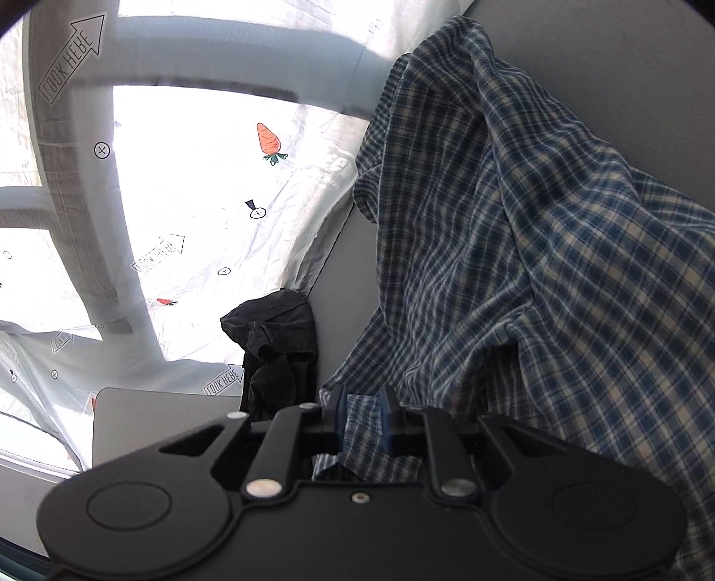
From this vantage point, how far off is point (212, 107)? Answer in a sentence.
The camera is separated from point (212, 107) by 315 mm.

Distance from camera to point (392, 218) minus distance to point (569, 229): what is it? Answer in a sentence.
Along the optical axis, point (392, 218) is offset behind point (569, 229) by 124 mm.

What's the range from the camera to point (102, 159)? Answer in a sentence.
The range from the camera to point (102, 159) is 319 mm.

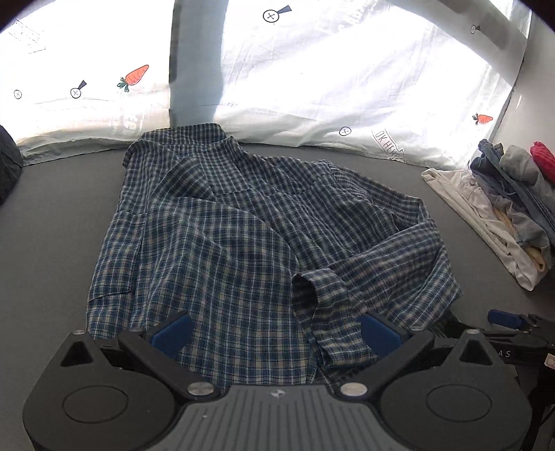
From this vantage point, how far off is point (56, 216)? Answer in a sentence.
The camera is separated from point (56, 216) by 272 mm.

What's the range from the camera to point (381, 302)? Answer in a sentence.
The range from the camera to point (381, 302) is 226 mm.

